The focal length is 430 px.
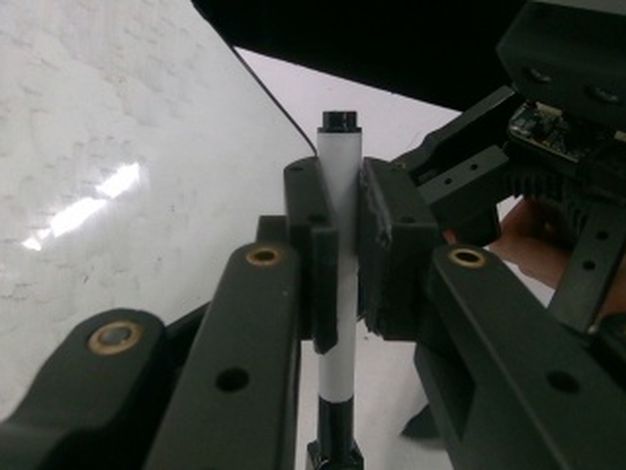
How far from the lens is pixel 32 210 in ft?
0.624

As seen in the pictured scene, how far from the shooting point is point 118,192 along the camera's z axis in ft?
0.712

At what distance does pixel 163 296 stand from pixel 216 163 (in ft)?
0.290

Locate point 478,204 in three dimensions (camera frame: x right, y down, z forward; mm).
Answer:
(63, -12, 162)

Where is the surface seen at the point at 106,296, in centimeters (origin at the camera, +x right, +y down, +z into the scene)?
(-9.7, 2.9, 19.9)

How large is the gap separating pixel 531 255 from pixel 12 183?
231 millimetres

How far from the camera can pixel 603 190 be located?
0.435 ft

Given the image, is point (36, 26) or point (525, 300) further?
point (36, 26)

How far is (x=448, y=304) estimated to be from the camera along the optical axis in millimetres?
72

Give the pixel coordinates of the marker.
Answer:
[343,257]

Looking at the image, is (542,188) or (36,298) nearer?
(542,188)

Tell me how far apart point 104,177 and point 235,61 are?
13.1 centimetres

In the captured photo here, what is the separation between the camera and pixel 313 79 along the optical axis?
1.597ft

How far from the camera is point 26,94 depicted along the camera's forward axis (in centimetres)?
20.3

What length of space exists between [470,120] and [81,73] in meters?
0.196

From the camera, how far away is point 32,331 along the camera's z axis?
0.177m

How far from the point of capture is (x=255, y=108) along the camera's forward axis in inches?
11.59

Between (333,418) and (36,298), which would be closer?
(333,418)
